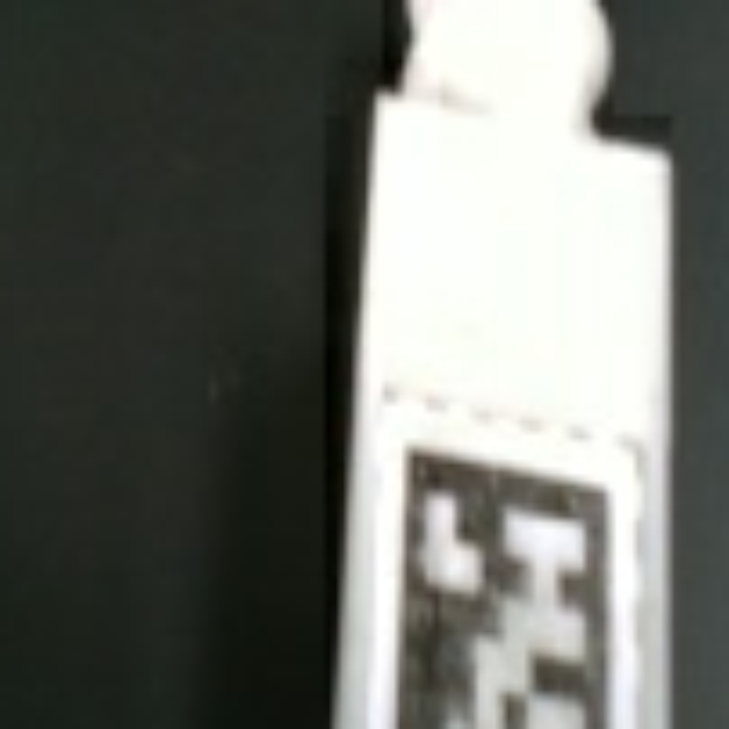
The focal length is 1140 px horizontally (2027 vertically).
The real-world distance between the point at (451, 645) and the point at (140, 241) is approximately 6.1 centimetres.
Weighing the point at (465, 241) against the point at (119, 566) for camera distance, the nearer is the point at (465, 241).
The picture puts the point at (321, 696) at a depth of 13.5 centimetres.
The scene depth at the point at (176, 479) is 14.0 centimetres.
The distance from the camera to the point at (451, 645) is 10.5 centimetres.
